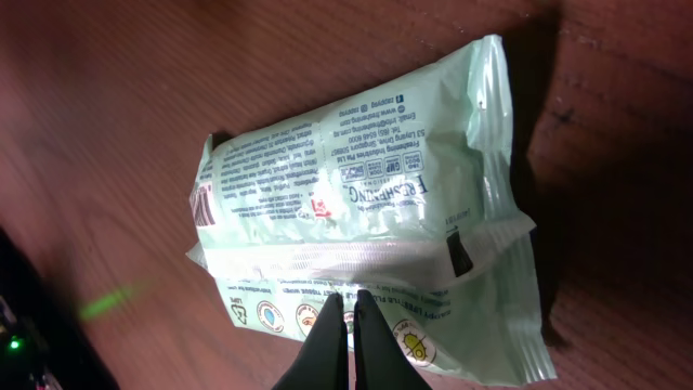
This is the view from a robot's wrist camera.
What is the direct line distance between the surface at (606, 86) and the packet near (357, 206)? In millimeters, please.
59mm

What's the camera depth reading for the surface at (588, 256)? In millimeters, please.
83mm

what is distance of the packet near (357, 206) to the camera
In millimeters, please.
86mm

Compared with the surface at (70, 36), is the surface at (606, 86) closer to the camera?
yes

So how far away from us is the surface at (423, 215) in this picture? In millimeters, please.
78mm

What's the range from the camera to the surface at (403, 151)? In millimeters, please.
78mm

